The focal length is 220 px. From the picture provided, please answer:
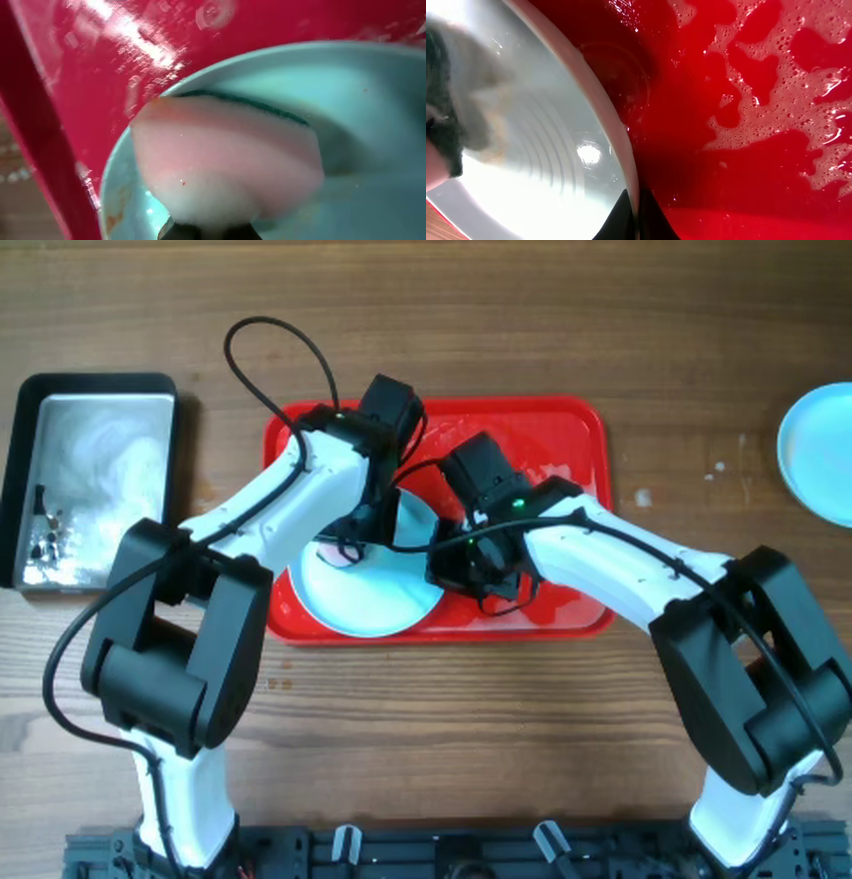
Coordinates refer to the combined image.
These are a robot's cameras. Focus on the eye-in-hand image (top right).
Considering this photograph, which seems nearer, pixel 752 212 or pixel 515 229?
pixel 752 212

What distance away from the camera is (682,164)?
0.266 ft

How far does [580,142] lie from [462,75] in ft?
0.210

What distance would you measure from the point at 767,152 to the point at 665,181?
39 mm

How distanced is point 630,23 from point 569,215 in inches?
4.01

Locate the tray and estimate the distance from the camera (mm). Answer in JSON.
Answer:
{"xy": [746, 120], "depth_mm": 65}

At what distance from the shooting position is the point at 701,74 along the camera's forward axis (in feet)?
0.212

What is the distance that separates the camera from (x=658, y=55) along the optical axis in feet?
0.221

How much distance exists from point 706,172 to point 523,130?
84 mm

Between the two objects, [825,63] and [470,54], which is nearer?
[825,63]

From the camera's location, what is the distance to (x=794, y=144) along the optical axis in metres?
0.063

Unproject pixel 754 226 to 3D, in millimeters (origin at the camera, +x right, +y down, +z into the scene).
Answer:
(44, 40, 80)

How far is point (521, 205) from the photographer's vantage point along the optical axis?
131 millimetres

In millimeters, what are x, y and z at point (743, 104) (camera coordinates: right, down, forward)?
(31, -4, 64)

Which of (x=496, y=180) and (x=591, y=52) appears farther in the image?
(x=496, y=180)

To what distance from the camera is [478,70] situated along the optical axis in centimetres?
9.4

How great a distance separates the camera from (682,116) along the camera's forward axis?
0.073m

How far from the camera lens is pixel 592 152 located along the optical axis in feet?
0.300
